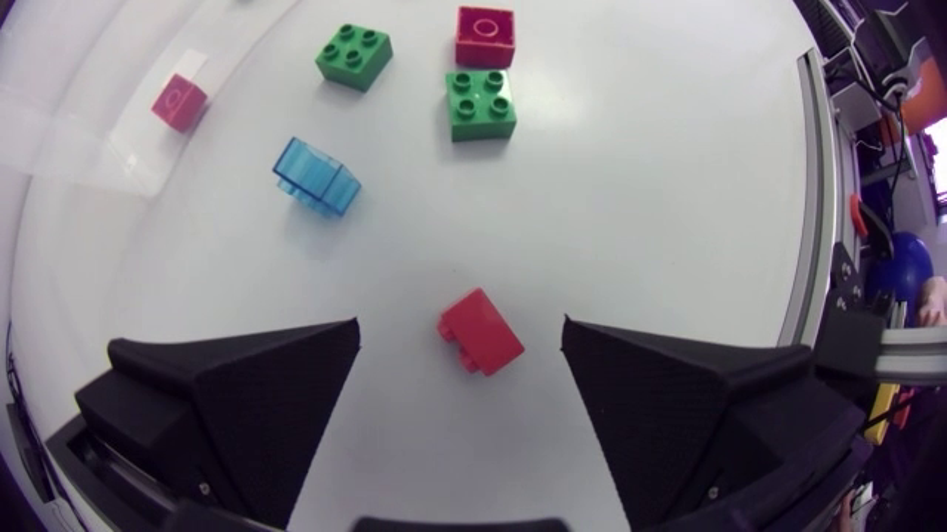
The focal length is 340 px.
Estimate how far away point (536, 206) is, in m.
0.166
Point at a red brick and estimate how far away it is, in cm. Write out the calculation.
Pixel: (481, 333)
Endpoints: (458, 350), (502, 317)
Span in the image = √((502 - 458)² + (350 - 317)²) = 55 px
Real span ≈ 2.2 cm
Distance from the camera = focal length · real span / span in the image = 340 · 2.2 / 55 = 13.6 cm
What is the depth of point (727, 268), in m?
0.165
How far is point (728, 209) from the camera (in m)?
0.170
